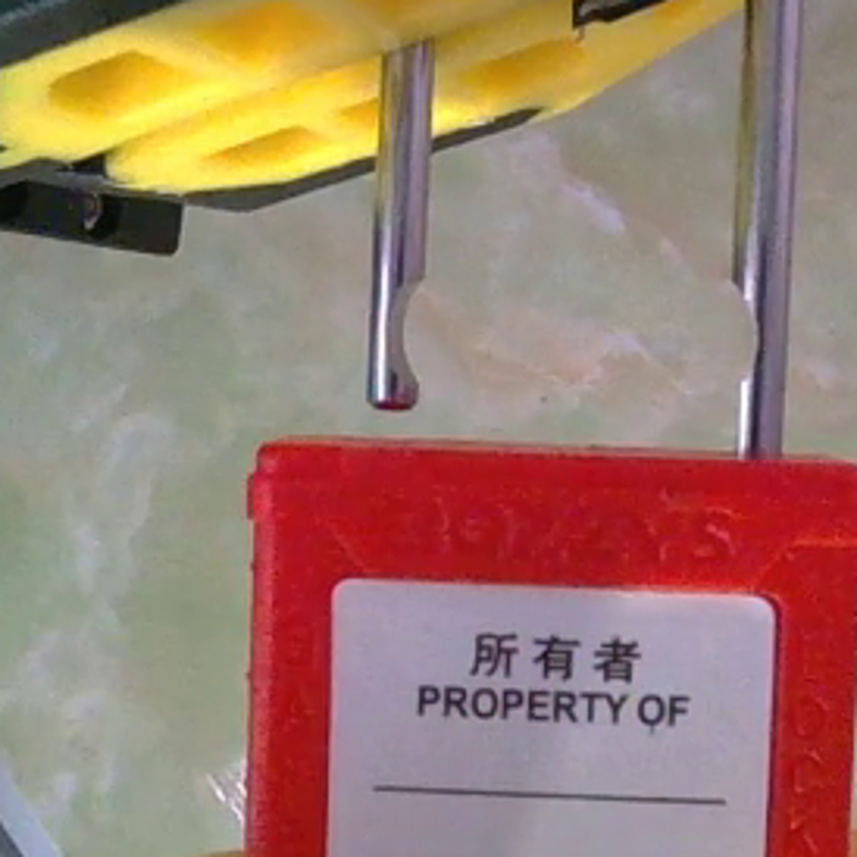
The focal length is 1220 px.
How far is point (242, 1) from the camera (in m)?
0.07
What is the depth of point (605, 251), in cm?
26.9
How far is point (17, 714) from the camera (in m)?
0.29
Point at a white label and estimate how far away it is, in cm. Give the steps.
Position in the image: (548, 755)
Opposite edges: (331, 819), (765, 836)
Apparent span = √((765 - 331)² + (836 - 819)²) = 434 px
True span ≈ 2.7 cm
Depth = focal length · true span / apparent span = 1220 · 2.7 / 434 = 7.6 cm
